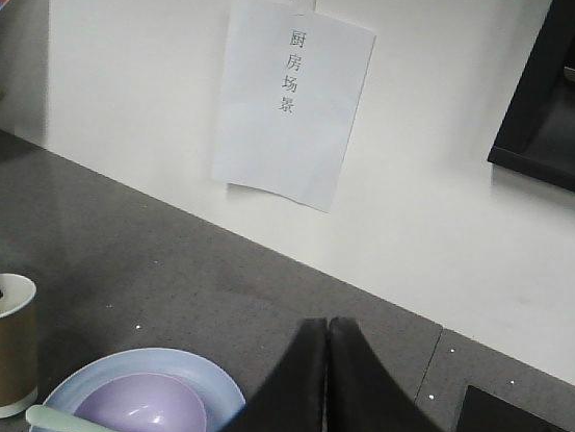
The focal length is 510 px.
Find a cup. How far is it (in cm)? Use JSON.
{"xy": [17, 332], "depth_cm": 49.8}
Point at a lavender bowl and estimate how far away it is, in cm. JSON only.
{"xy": [135, 404], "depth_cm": 57.1}
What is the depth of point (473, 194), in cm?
72.3
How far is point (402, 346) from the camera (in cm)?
76.0
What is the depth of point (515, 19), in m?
0.618
